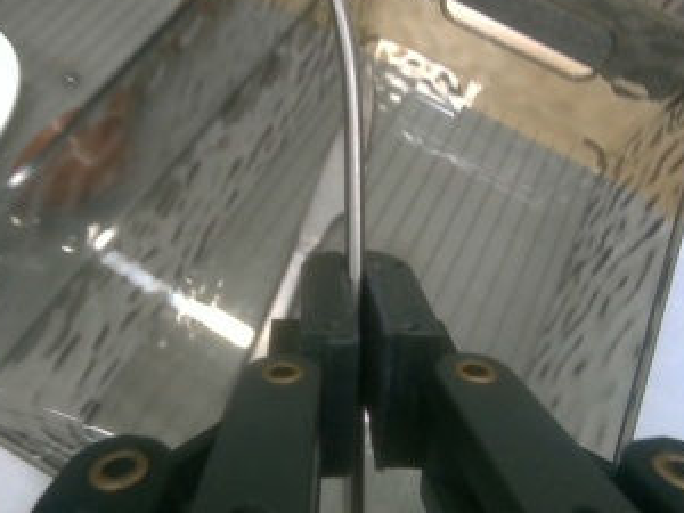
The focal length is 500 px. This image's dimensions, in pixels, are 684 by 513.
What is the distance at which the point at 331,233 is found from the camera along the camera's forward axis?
232mm

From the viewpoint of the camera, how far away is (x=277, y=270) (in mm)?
220

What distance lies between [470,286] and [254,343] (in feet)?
0.335

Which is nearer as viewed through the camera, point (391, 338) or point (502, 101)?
point (391, 338)

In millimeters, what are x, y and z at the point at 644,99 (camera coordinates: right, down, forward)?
(146, -76, 250)

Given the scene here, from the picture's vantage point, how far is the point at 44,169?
146mm

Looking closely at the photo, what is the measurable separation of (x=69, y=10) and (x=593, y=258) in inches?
11.51

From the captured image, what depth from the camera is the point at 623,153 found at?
0.848 ft

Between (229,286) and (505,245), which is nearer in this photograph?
(229,286)

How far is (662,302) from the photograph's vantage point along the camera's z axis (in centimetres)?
15.7

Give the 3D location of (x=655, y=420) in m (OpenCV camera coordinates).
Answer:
(0.135, 0.071, 0.223)

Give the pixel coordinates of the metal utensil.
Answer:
(349, 133)

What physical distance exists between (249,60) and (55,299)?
6.51 inches

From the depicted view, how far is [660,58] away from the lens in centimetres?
23.4

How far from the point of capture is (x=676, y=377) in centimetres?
23.2

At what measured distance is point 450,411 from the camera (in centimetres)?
6.6

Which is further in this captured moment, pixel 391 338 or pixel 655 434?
pixel 655 434

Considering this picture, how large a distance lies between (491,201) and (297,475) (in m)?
0.222
